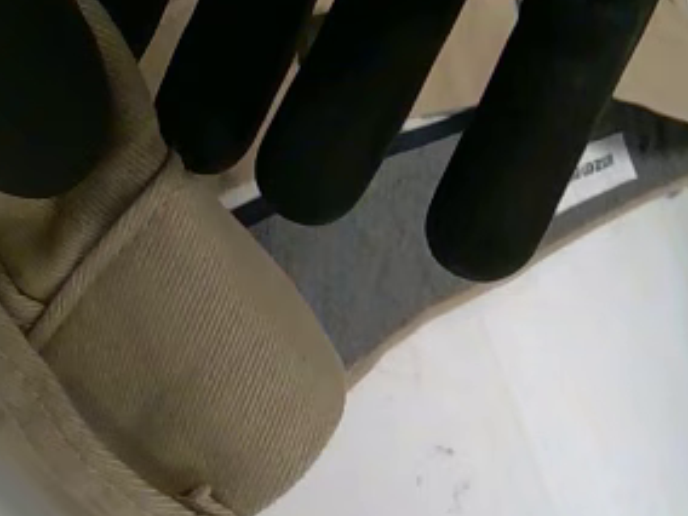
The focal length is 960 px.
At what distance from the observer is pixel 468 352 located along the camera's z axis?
263mm

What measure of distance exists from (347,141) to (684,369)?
24.6 cm

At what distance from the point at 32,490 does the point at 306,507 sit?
66 millimetres

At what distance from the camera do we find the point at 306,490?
21.0cm

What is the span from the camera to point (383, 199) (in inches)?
9.69

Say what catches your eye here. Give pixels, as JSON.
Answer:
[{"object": "waistband", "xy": [151, 333]}]

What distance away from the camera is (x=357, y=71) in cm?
13.2

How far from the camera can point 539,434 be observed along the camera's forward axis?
27.6cm

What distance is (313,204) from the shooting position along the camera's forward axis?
0.136 m

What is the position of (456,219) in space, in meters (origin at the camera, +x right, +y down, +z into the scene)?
(0.015, -0.005, 0.131)

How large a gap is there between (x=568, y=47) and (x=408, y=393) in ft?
0.432

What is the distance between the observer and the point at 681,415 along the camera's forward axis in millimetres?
336

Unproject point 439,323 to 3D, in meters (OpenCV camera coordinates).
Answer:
(0.024, 0.017, 0.257)

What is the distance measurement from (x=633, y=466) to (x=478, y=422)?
0.242 feet

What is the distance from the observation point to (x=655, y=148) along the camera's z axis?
365mm
